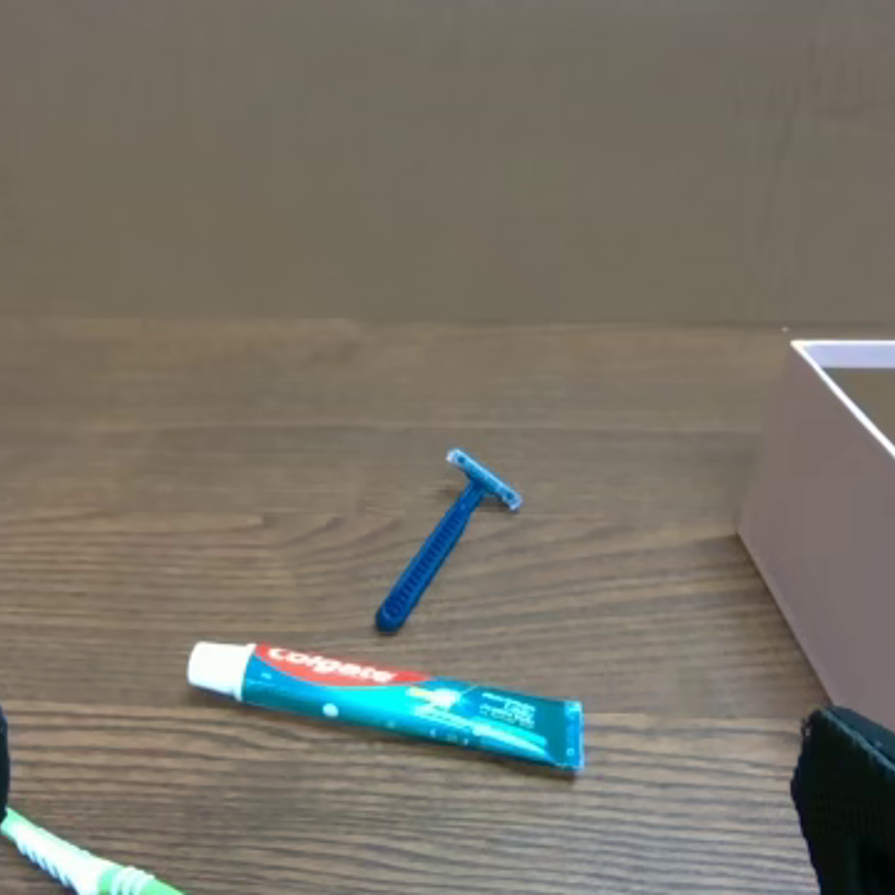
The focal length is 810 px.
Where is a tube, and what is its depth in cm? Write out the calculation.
Position in the image: (473, 717)
Opposite edges: (191, 665), (579, 737)
Span in the image = sqrt((579 - 191)^2 + (737 - 665)^2) = 395 px
Actual span: about 14.2 cm
Depth = focal length * actual span / span in the image = 810 * 14.2 / 395 = 29.1 cm
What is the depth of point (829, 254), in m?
0.578
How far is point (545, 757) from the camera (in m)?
0.274
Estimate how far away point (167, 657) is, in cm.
32.3
